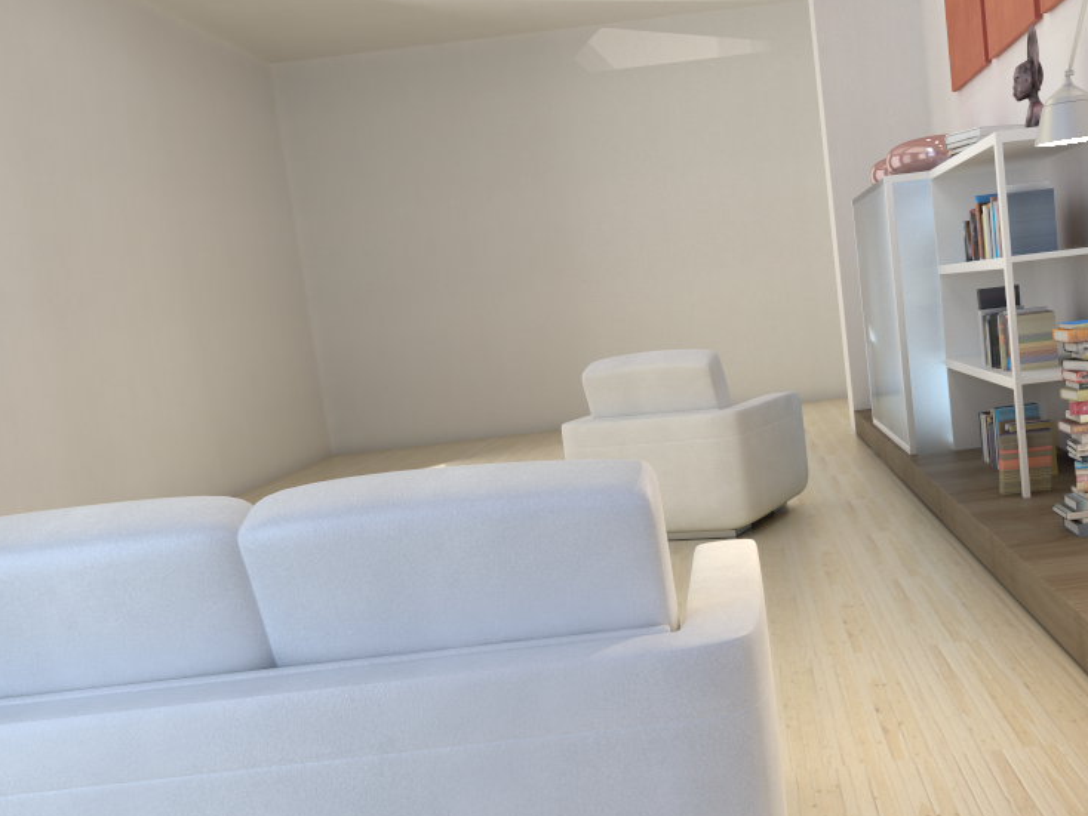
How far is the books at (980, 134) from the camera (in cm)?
609.3
